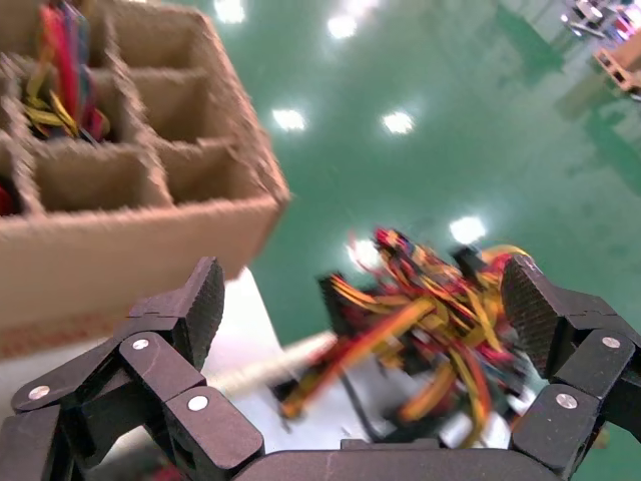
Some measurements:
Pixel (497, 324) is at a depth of 23.6cm.
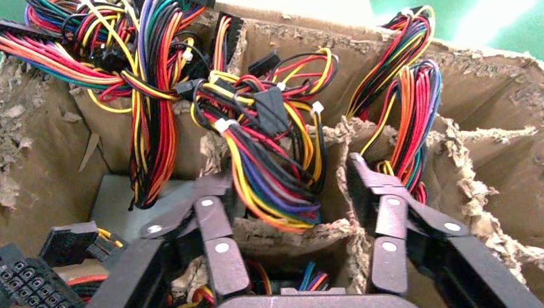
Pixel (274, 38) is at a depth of 23.7cm.
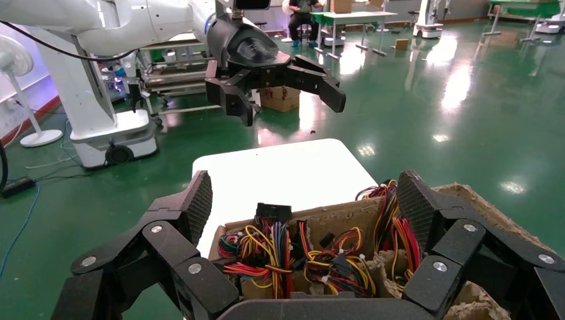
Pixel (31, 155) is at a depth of 224.5cm.
